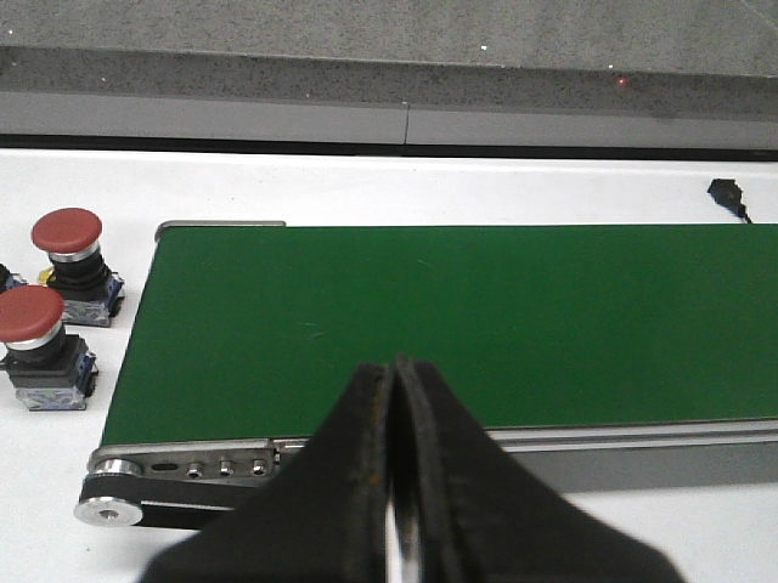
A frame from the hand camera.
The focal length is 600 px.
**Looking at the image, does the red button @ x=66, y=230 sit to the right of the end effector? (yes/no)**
No.

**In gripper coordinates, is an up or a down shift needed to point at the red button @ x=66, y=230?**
Down.

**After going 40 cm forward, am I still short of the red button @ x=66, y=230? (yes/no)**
No.

